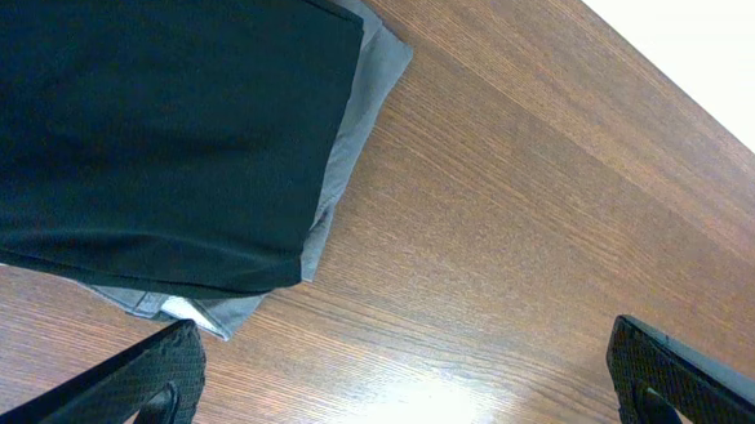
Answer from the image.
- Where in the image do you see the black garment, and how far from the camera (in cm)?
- 164,128, 22cm
